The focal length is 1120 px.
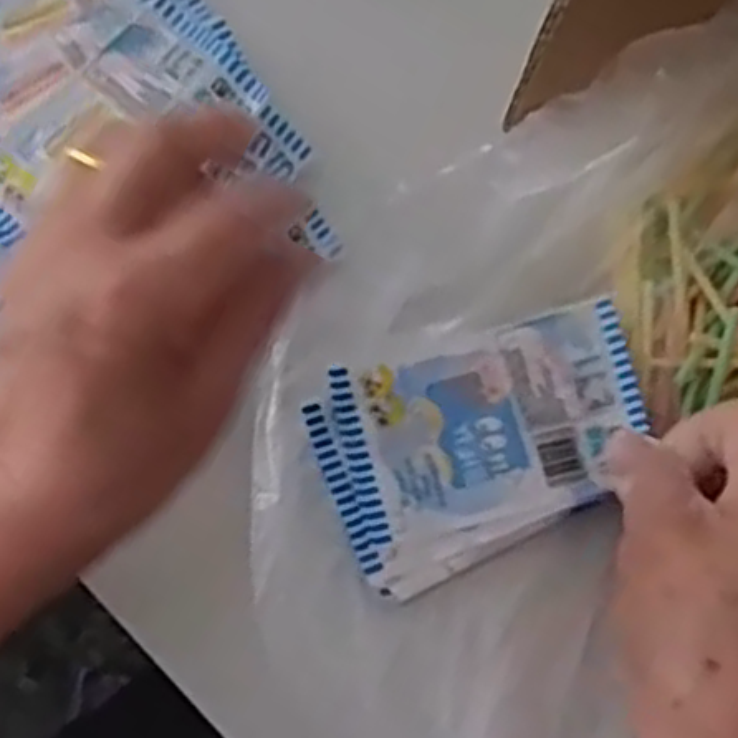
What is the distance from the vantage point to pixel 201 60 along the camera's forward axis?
409 millimetres

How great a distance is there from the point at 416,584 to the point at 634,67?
7.42 inches

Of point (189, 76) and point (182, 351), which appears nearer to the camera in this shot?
point (182, 351)

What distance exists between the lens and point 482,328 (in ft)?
1.332

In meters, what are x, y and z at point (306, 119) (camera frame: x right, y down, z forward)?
(-0.026, -0.100, 0.457)

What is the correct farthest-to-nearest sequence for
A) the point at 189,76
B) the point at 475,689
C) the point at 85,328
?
the point at 189,76 → the point at 475,689 → the point at 85,328

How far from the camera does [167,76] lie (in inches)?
15.99

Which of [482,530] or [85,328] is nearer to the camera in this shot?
[85,328]

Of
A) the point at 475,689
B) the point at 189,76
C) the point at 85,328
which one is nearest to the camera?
the point at 85,328

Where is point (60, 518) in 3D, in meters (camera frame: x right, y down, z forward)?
(-0.085, 0.042, 0.304)

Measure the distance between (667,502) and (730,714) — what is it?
70mm

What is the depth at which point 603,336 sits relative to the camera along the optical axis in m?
0.398

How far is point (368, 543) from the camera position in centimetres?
38.4

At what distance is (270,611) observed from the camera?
0.387 meters

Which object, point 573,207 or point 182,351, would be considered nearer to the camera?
point 182,351

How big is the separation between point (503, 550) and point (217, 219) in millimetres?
164

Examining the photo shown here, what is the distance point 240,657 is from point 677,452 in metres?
0.164

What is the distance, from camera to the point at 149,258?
0.291 metres

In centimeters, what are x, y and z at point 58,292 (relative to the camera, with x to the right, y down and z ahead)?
(-8.2, -2.0, 29.2)

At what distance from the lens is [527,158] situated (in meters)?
0.389

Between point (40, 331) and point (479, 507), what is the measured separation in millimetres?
167

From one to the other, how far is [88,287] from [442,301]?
0.559 feet

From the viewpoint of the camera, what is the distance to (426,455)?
1.291ft
